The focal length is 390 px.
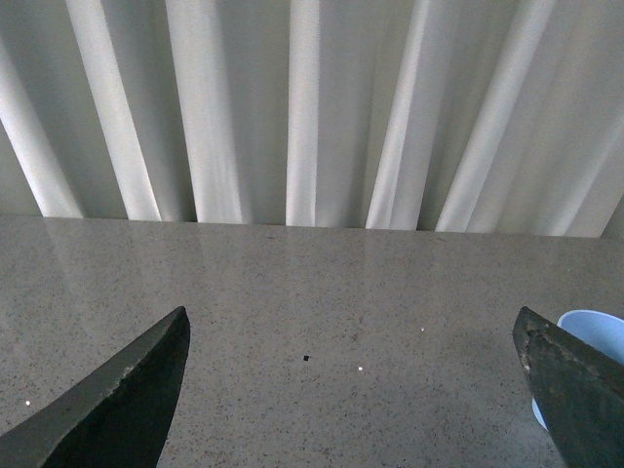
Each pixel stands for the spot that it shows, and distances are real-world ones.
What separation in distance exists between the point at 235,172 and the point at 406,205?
28.3 cm

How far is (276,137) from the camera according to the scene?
0.614 m

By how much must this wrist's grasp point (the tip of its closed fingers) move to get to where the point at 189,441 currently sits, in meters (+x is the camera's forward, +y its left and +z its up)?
(0.238, 0.116, -0.156)

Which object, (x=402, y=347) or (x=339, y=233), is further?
(x=339, y=233)

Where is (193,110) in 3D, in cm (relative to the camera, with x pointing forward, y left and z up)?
(55.4, 16.9, 18.5)

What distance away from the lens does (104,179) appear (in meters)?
0.663

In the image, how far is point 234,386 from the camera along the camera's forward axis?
0.390 metres

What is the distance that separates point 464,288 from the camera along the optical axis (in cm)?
53.7

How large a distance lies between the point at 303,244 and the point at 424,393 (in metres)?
0.306

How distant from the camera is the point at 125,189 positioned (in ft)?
2.113

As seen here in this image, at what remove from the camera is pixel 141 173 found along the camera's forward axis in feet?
1.995

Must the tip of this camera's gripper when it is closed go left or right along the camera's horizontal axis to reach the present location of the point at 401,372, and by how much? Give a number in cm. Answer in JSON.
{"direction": "right", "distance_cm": 8.5}

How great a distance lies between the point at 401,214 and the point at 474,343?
0.874ft

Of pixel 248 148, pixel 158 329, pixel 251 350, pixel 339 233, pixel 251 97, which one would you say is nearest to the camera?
pixel 158 329

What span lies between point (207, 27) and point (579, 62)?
0.501m

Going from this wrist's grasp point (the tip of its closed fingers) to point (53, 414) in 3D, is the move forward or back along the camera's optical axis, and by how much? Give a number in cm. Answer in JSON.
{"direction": "back", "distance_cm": 3.8}

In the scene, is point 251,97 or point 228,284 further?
point 251,97

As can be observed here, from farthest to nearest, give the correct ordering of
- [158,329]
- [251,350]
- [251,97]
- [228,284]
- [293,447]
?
[251,97], [228,284], [251,350], [293,447], [158,329]

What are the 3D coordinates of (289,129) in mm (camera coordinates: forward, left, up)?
(570, 33, 162)

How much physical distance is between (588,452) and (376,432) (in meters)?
0.305

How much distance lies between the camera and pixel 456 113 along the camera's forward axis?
1.921ft

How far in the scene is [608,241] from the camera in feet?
2.174

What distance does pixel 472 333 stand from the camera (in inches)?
18.16

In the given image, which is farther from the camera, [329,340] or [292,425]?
[329,340]

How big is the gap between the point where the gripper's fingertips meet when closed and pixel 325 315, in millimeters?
387

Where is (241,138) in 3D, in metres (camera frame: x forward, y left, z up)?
(0.593, 0.108, 0.154)

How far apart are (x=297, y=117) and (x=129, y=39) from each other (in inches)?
9.55
